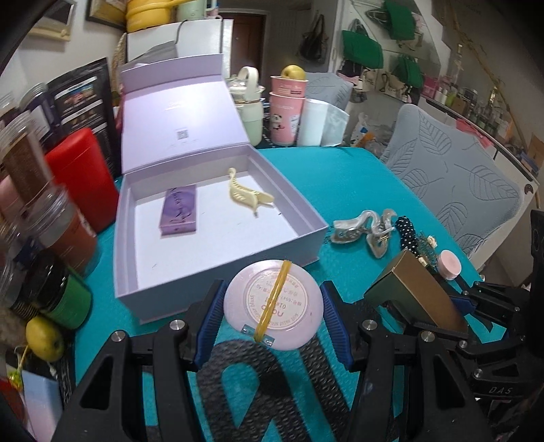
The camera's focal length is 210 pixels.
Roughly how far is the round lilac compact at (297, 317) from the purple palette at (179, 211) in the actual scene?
22.9 centimeters.
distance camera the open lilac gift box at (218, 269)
17.4 centimeters.
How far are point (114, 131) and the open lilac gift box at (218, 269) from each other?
35.5 centimeters.
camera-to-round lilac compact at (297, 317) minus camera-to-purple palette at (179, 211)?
-16.4 centimeters.
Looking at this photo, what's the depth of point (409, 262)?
13.2 centimeters.
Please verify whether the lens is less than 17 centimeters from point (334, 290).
Yes.
